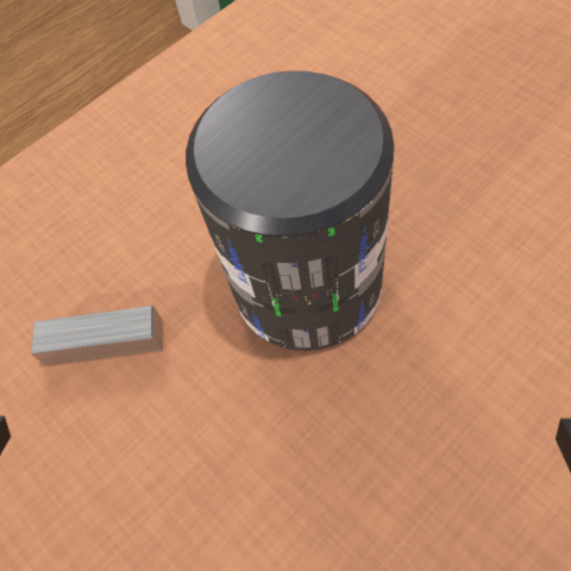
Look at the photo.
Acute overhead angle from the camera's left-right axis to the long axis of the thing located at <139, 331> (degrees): 6
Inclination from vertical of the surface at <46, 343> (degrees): 89
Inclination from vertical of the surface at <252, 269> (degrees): 0
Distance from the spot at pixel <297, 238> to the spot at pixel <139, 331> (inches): 5
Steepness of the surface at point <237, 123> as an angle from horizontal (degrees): 0
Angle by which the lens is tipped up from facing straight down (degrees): 28
